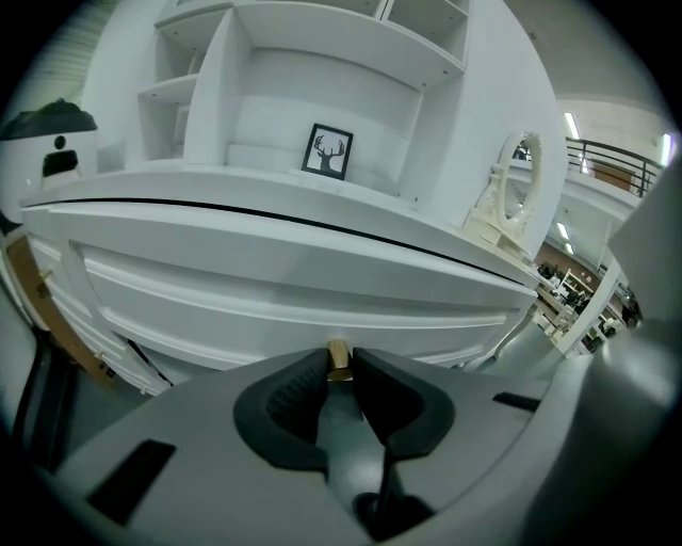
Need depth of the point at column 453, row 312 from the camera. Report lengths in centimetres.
12.7 centimetres
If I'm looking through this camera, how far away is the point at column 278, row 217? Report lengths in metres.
0.092 metres
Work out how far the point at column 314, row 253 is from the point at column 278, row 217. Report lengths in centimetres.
3.3 centimetres
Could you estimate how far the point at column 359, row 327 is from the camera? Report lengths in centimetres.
10.9 centimetres
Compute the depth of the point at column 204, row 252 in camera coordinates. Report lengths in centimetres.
7.9 centimetres
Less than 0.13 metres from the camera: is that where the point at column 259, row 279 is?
yes
